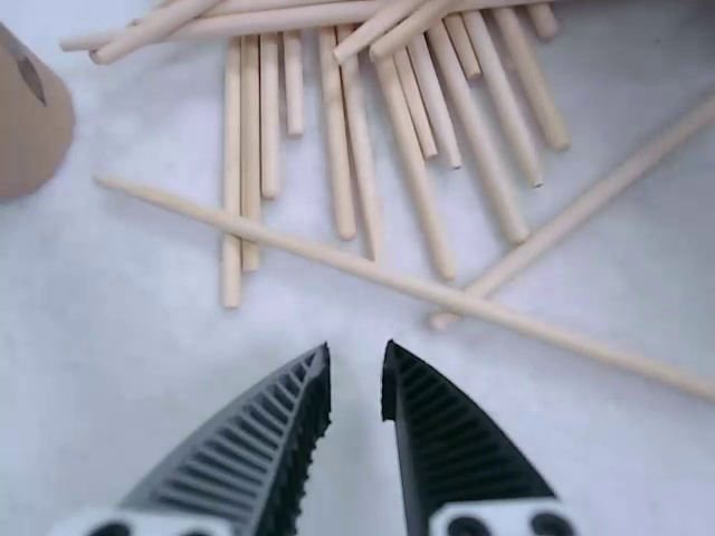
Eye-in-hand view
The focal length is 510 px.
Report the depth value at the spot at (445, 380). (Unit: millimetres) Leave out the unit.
120
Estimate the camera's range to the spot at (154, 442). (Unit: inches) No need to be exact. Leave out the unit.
7
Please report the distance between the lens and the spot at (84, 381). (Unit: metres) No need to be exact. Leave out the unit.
0.18
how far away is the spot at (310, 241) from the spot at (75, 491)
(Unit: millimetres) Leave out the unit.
121
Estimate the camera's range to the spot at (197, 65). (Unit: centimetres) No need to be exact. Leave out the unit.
19
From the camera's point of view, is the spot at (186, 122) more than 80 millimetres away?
Yes
